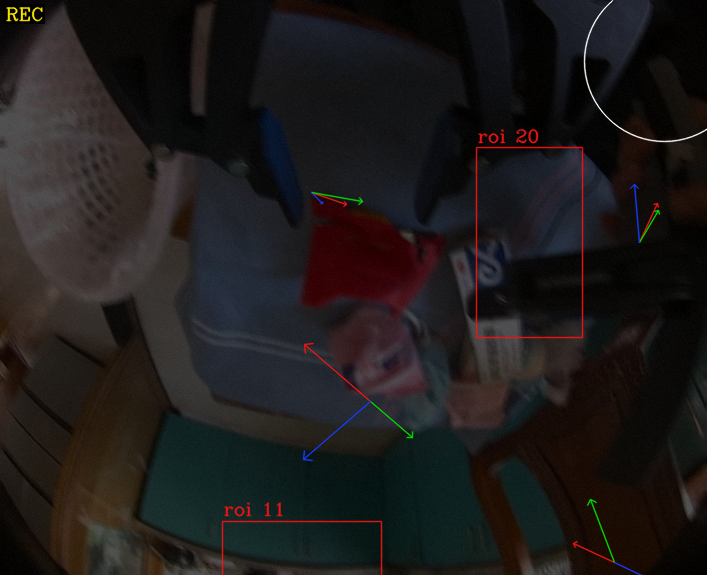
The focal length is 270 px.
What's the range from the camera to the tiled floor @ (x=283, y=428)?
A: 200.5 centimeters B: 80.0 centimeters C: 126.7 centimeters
C
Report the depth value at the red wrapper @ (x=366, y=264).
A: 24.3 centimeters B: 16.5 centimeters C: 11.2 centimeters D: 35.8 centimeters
B
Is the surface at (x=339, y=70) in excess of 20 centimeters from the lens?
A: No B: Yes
A
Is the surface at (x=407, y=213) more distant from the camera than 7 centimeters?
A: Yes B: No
A
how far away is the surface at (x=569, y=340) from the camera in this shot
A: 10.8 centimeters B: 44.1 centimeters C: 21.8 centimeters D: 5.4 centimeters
C
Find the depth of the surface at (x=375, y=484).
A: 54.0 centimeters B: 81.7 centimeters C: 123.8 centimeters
C
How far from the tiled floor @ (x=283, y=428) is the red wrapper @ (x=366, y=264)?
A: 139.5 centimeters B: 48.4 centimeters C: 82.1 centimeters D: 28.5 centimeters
A
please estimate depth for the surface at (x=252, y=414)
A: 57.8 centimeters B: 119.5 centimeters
B
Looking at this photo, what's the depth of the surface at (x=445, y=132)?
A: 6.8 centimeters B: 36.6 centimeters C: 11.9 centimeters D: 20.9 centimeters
A
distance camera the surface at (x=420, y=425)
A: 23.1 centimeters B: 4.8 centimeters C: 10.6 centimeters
A
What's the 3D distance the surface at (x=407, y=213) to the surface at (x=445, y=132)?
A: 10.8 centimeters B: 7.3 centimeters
A
